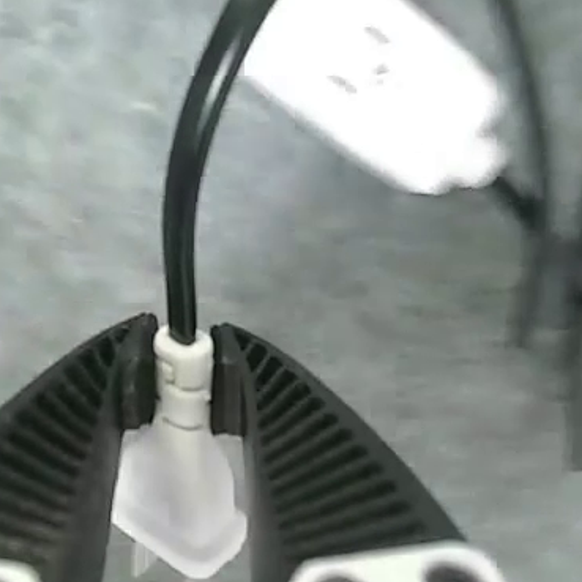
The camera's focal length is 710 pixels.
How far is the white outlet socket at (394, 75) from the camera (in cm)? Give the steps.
Physical span: about 3.2 cm
Edge pixels: (339, 150), (433, 23)
Apparent span = sqrt((433 - 339)^2 + (150 - 23)^2) = 158 px
Distance from the camera = focal length * physical span / apparent span = 710 * 3.2 / 158 = 14.4 cm
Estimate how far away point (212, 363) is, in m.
0.122
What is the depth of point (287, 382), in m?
0.115
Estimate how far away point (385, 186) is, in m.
0.170
